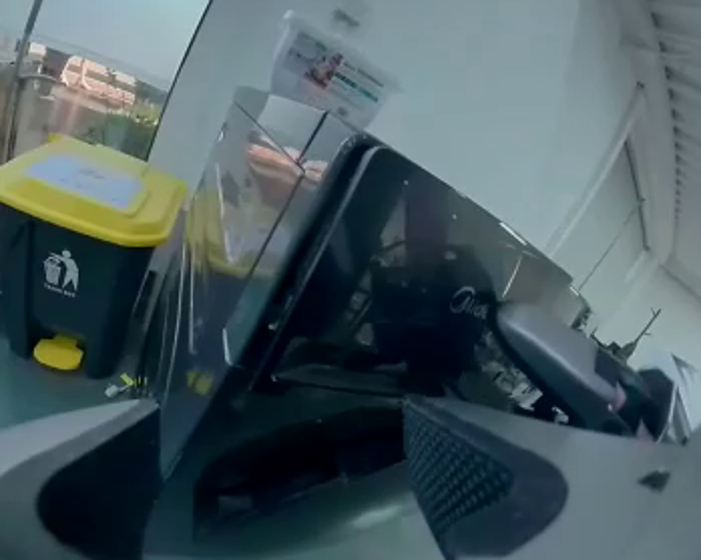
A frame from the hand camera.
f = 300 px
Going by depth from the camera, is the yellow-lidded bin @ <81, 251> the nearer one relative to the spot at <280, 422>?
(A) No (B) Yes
A
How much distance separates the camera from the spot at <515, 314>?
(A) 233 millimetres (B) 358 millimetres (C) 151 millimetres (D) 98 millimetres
C
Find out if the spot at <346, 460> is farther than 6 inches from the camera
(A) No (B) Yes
B
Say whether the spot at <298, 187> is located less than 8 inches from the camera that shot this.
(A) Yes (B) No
A
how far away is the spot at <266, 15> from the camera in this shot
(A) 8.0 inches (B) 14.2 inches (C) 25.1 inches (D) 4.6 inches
C
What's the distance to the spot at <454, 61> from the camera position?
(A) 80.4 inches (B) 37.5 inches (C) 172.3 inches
B
